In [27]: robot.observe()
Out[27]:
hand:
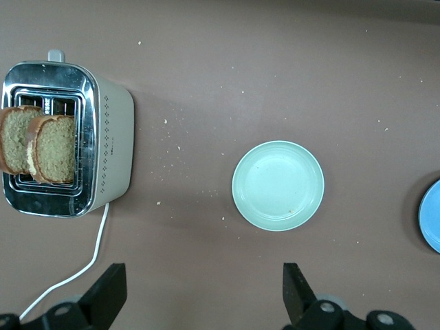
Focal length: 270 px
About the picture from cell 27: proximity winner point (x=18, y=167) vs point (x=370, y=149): point (x=18, y=167)
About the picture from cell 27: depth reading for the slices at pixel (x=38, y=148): 37.6 cm
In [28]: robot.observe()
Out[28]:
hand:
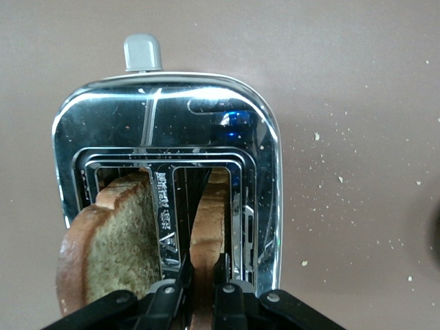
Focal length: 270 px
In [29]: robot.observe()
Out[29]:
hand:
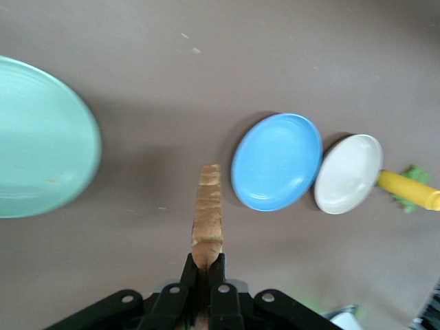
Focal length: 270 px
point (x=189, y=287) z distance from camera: 12.4 cm
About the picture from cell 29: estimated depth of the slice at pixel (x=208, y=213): 16.9 cm
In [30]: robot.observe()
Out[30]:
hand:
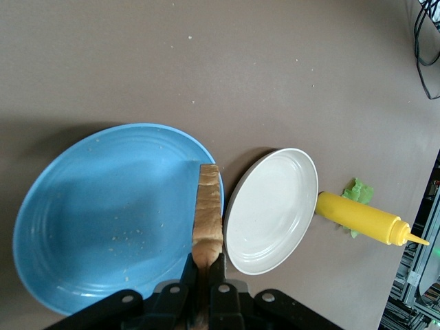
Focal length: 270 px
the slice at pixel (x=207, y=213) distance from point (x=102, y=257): 15.2 cm
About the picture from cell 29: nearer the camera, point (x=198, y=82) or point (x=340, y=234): point (x=198, y=82)
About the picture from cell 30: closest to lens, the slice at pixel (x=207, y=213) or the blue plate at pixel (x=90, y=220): the slice
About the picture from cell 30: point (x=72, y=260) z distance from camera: 24.2 cm
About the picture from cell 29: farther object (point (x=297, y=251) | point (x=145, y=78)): point (x=297, y=251)
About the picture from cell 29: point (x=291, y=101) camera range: 49.3 cm
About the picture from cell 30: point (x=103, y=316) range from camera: 9.8 cm
